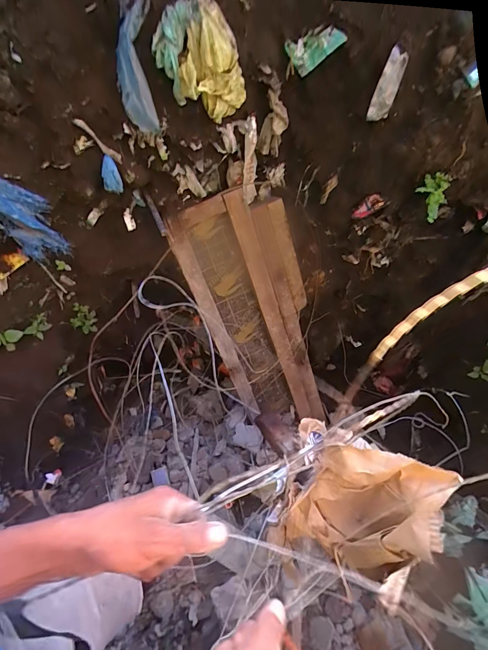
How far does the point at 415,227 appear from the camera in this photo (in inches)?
34.52

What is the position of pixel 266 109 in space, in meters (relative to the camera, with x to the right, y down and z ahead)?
(0.046, -0.443, 0.723)

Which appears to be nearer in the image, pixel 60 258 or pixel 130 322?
pixel 60 258

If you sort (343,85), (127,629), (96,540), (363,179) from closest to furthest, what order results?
1. (96,540)
2. (343,85)
3. (363,179)
4. (127,629)

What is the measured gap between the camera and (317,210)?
35.47 inches

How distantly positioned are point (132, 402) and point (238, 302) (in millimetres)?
543

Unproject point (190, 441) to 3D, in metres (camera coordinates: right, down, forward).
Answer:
(-0.181, 0.398, 1.196)

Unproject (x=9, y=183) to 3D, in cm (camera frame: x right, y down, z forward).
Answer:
(-45.9, -27.8, 68.8)

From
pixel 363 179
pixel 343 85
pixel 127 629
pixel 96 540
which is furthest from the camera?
pixel 127 629

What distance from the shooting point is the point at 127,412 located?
4.033 ft

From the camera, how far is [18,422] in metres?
0.980

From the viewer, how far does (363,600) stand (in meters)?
0.972

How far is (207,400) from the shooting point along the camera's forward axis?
4.081 ft

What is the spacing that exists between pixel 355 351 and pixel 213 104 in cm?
99.0

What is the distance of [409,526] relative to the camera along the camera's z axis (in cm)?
48.5

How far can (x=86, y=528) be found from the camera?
0.285 metres

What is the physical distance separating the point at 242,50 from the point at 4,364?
88.4cm

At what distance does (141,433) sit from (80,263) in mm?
576

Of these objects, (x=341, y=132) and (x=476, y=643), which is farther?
(x=476, y=643)

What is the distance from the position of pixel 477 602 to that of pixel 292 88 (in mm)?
1277

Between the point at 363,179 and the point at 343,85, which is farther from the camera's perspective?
the point at 363,179

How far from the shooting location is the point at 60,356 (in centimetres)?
102.5

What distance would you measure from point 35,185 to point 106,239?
0.631 ft
